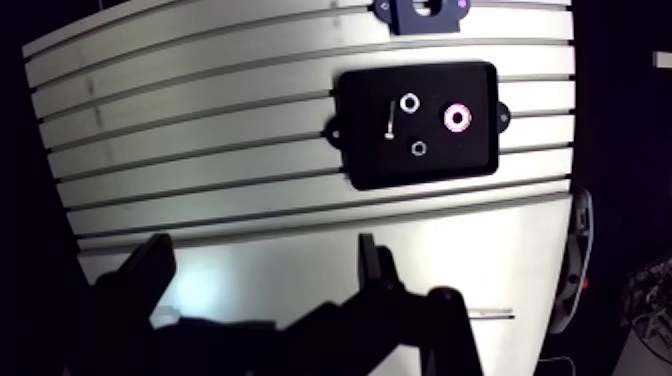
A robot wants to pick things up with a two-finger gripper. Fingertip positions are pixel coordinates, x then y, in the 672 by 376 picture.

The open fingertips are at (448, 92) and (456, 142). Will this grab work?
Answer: Yes

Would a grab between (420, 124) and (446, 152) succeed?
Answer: No

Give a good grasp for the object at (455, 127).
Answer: [[444, 137], [465, 96]]

